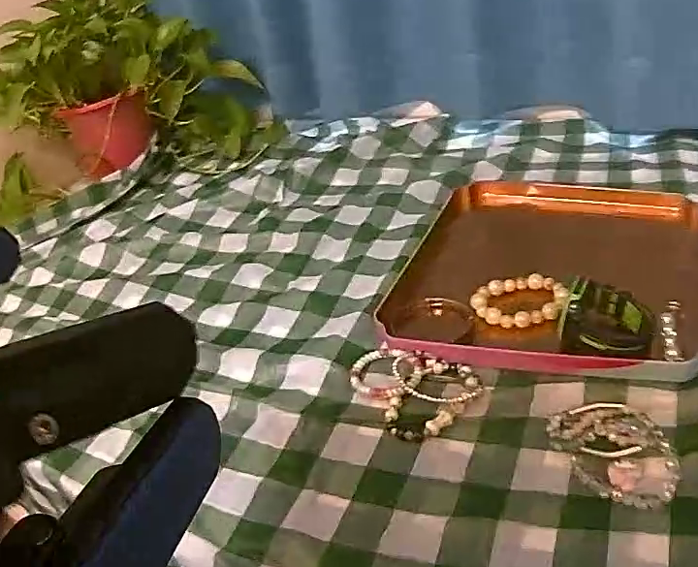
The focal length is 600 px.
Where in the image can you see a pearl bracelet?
(520, 302)

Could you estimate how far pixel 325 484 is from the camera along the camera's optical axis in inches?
13.71

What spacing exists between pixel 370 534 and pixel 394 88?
671mm

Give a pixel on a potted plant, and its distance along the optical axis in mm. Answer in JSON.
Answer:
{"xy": [108, 110], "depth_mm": 755}

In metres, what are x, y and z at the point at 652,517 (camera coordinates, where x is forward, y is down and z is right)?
(0.270, 0.129, 0.154)

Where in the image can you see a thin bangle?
(441, 309)

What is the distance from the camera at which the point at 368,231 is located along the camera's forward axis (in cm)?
58.8

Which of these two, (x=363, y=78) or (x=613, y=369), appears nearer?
(x=613, y=369)

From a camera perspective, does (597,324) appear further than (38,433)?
Yes

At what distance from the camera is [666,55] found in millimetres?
568

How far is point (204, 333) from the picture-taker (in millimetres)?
505

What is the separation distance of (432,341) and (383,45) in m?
0.517

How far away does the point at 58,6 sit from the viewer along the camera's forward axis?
2.427ft

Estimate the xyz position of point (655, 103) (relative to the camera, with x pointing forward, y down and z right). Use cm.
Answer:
(60.7, -21.0, 35.4)

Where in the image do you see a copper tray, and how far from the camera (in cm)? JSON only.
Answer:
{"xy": [573, 227], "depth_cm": 53.4}

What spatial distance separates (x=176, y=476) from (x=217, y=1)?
2.936 ft

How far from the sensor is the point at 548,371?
0.380 meters

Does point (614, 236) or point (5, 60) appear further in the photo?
point (5, 60)

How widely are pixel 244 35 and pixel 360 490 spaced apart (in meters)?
0.722

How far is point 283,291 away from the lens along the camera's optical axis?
532 millimetres

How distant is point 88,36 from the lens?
0.724 m
